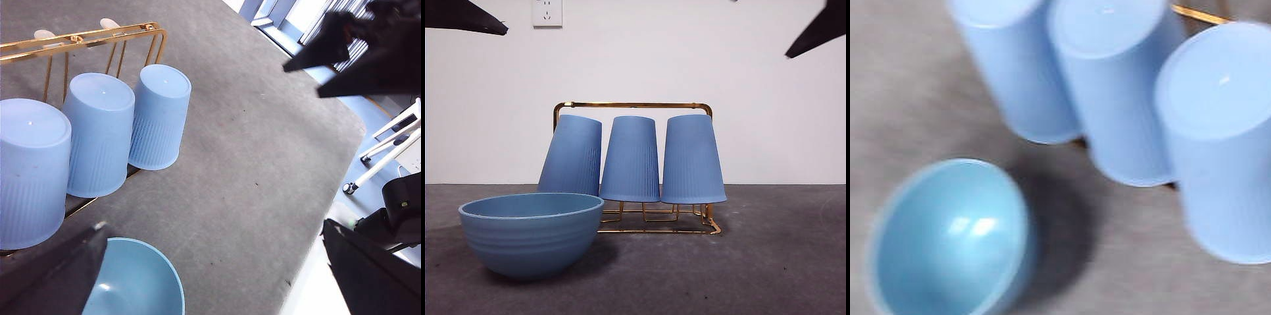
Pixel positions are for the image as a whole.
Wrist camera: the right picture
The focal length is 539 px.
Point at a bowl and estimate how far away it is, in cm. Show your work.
Pixel: (948, 246)
Edges: (868, 272), (1031, 218)
Size in pixels = sqrt((1031 - 868)**2 + (272 - 218)**2) = 172 px
True size ~ 12.0 cm
Depth = focal length * true size / size in pixels = 539 * 12.0 / 172 = 37.6 cm
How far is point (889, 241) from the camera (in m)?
0.38
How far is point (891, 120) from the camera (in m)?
0.49
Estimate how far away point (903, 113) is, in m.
0.49
